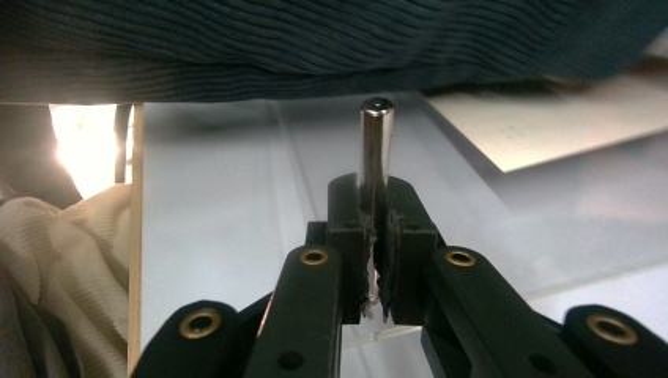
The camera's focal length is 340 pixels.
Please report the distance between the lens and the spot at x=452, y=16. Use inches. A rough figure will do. About 6 in.
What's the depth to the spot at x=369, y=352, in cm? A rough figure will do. About 13 cm.
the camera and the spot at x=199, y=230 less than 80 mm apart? No.
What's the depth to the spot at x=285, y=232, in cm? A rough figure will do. About 16 cm.
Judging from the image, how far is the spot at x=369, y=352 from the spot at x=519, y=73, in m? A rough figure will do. About 0.17 m.
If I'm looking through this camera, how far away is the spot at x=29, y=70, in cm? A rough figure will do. About 16 cm.
